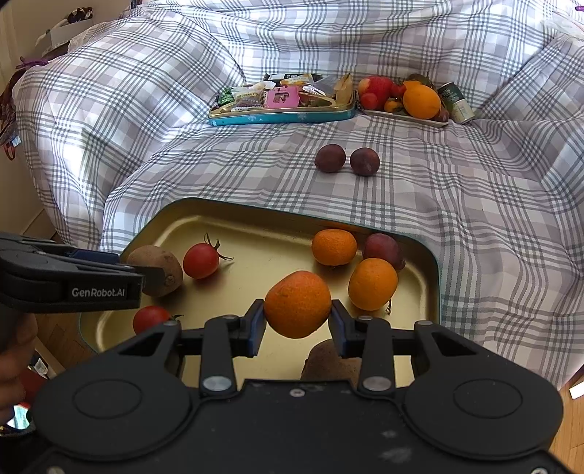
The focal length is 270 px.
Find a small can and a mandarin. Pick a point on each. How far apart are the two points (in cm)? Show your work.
Small can: at (456, 98), depth: about 45.5 cm
Mandarin: at (298, 305), depth: about 12.1 cm
Gap in the image plane: about 47.5 cm
Depth gap = 45.5 - 12.1 = 33.4 cm
Total distance = sqrt(gap in the image plane^2 + depth gap^2) = sqrt(47.5^2 + 33.4^2) = 58.1 cm
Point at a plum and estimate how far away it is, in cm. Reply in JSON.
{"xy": [383, 248], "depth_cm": 23.8}
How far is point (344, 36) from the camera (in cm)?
45.0
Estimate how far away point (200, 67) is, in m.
0.527
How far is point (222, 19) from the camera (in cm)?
47.4
